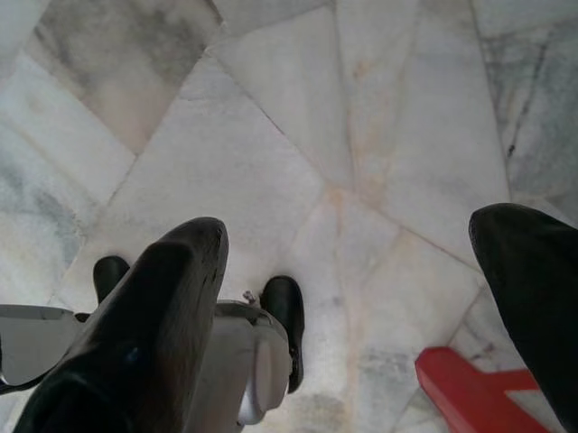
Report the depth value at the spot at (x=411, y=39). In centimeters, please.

63.9

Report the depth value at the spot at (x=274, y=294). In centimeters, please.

61.5

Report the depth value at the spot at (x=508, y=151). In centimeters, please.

63.1

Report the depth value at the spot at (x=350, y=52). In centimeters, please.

64.2

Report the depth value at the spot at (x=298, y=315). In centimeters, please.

61.8

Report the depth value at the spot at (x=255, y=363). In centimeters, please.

25.2

